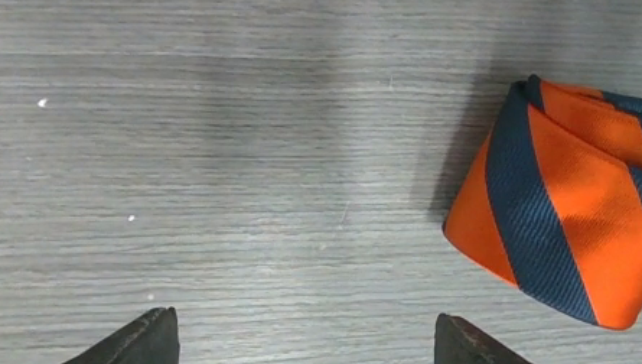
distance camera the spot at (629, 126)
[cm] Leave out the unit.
18.2

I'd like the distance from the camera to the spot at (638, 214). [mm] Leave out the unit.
180

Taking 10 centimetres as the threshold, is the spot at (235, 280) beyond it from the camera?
Yes

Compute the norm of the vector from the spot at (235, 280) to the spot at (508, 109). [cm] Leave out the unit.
11.0

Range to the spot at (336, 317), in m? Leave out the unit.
0.236

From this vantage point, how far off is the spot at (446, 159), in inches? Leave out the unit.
8.9

